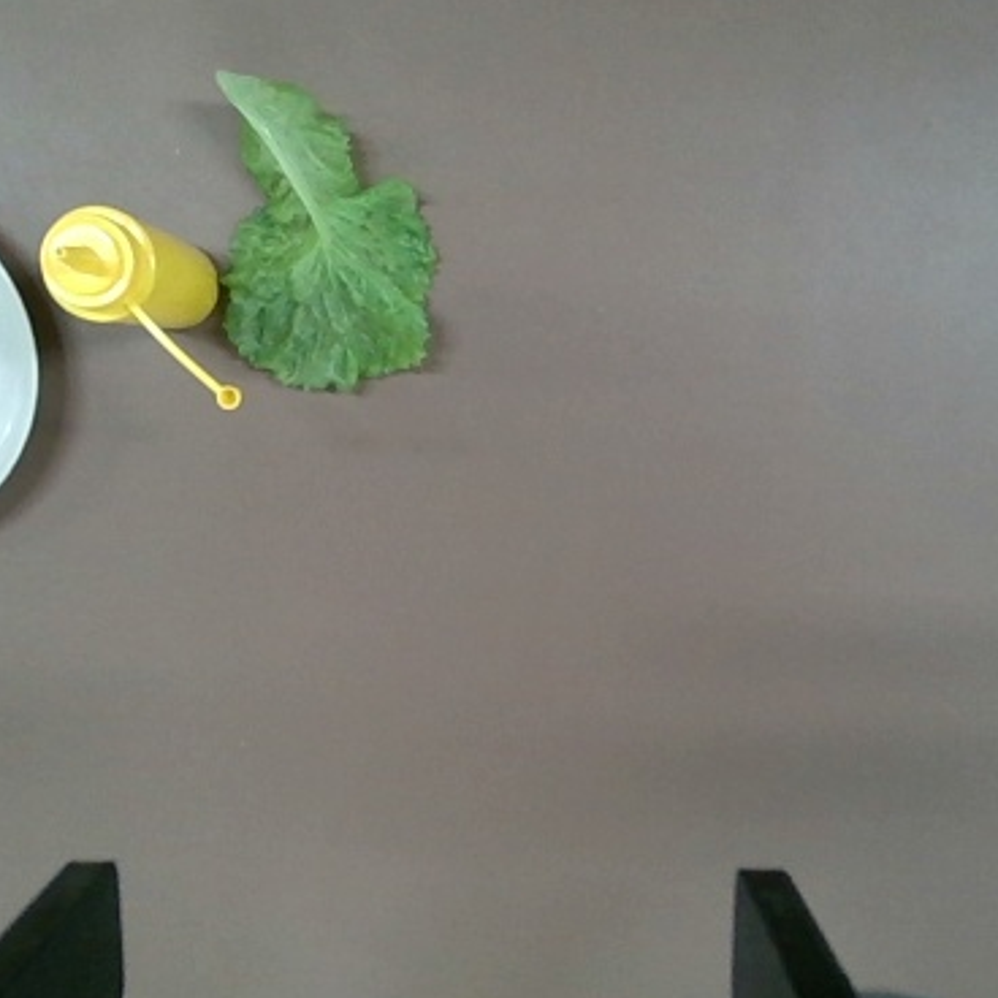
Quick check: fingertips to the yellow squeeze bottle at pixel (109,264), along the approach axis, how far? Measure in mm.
About 283 millimetres
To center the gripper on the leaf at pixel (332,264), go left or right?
Left
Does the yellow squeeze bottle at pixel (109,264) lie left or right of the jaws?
Left
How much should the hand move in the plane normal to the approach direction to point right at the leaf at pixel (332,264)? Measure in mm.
Left by 78 millimetres; up by 145 millimetres
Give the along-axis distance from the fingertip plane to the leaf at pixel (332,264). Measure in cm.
About 41.7 centimetres
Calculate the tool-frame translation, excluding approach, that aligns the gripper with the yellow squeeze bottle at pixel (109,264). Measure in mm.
Left by 149 millimetres; up by 129 millimetres
